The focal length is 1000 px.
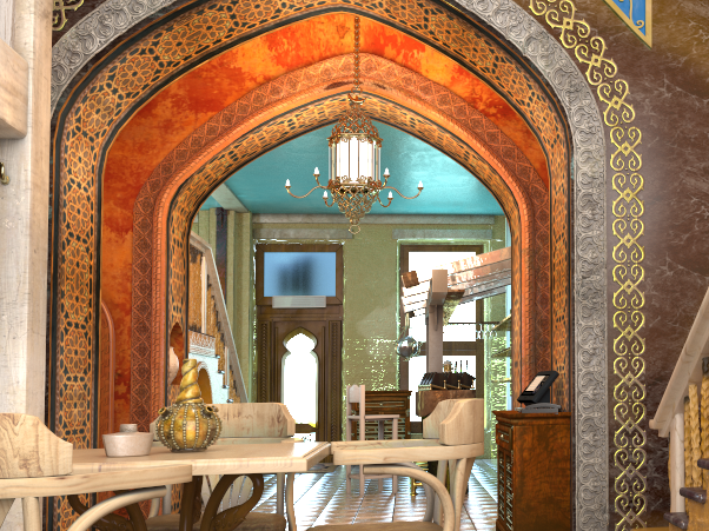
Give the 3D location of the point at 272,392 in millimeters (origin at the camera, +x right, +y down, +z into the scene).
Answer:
(-1370, 2269, 18388)

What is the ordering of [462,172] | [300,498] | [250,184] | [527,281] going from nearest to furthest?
1. [527,281]
2. [300,498]
3. [462,172]
4. [250,184]

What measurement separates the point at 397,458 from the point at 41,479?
121cm

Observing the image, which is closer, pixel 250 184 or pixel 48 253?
pixel 48 253

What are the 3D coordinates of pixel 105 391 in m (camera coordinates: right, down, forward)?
(-2.35, 1.25, 10.49)

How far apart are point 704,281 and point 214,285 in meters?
7.78

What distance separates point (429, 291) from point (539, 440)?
5.81 meters

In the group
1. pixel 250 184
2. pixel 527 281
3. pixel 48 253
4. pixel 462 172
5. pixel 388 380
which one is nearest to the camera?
pixel 48 253

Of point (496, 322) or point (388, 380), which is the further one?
point (388, 380)

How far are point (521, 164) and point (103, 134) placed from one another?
166 inches

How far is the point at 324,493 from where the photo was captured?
12482 millimetres

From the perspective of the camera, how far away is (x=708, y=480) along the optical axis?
508 centimetres

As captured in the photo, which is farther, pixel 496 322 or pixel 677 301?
pixel 496 322

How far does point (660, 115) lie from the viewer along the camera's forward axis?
24.1 ft

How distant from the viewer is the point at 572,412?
710 cm

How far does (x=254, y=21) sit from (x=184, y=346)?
13.9ft

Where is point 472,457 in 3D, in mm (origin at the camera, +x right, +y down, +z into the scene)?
(448, 720, 3729)

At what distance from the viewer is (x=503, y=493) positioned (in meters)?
8.06

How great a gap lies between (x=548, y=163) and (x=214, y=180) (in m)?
4.45

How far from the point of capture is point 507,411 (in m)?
8.05

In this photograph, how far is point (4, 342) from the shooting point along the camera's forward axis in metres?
5.22

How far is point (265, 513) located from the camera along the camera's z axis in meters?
4.70

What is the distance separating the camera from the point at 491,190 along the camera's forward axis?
11.6 m
